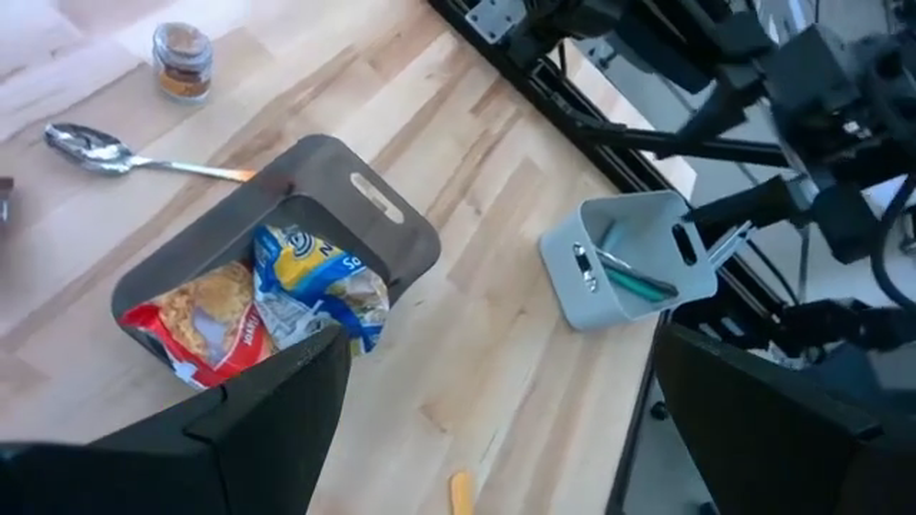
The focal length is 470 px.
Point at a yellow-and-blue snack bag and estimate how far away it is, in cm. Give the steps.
Position in the image: (317, 285)
Edge pixels: (256, 284), (387, 295)
Size in pixels = √((387 − 256)² + (295 − 284)²) = 131 px
True size ≈ 8.5 cm
Depth = focal length × true size / size in pixels = 470 × 8.5 / 131 = 30.5 cm
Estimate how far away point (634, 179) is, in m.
0.67
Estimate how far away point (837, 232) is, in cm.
28.8
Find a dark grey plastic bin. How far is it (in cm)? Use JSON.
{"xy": [304, 190], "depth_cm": 41.2}
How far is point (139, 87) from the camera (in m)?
0.38
